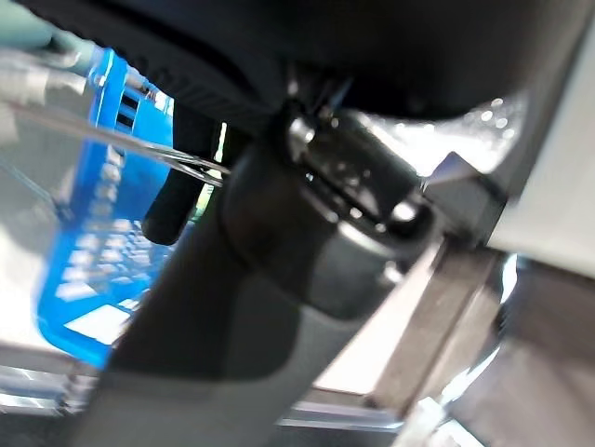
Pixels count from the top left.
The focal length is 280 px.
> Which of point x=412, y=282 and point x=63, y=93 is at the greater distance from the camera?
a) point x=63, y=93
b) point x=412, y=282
b) point x=412, y=282
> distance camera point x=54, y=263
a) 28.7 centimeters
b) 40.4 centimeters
a) 28.7 centimeters
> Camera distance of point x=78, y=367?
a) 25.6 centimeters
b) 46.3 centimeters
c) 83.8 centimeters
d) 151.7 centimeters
b) 46.3 centimeters
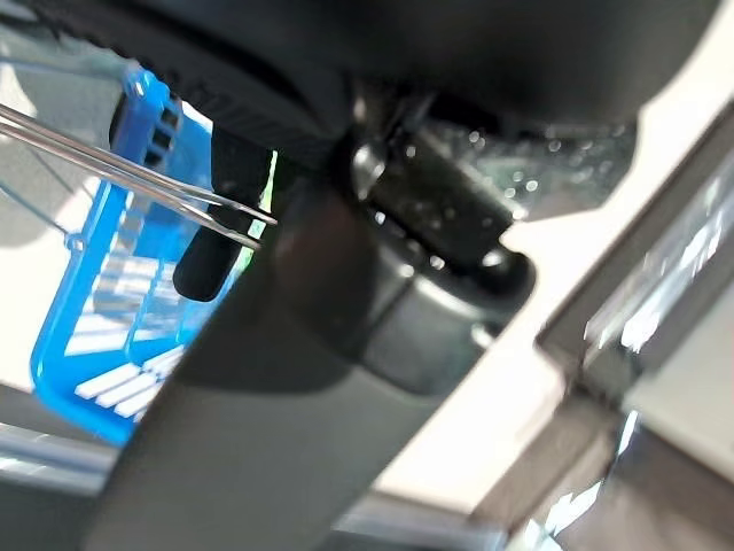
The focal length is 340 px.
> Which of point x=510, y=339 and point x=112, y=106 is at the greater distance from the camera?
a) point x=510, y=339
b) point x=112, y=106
a) point x=510, y=339
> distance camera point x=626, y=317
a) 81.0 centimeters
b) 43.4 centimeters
a) 81.0 centimeters
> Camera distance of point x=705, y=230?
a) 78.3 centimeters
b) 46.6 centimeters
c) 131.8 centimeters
a) 78.3 centimeters
